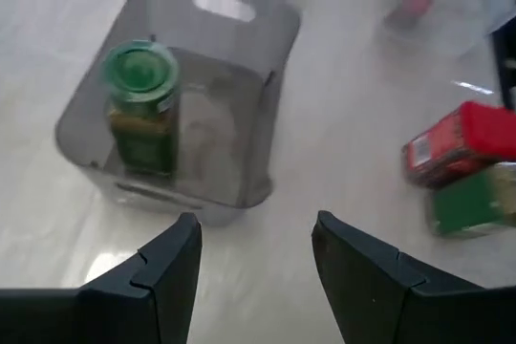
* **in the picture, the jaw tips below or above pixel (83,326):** above
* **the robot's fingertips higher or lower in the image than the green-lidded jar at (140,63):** lower
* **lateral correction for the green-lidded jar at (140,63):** left
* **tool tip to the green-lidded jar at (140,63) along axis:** 91 mm
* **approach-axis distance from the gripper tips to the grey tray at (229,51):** 247 mm
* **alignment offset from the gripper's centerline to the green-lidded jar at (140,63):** left: 60 mm and up: 55 mm
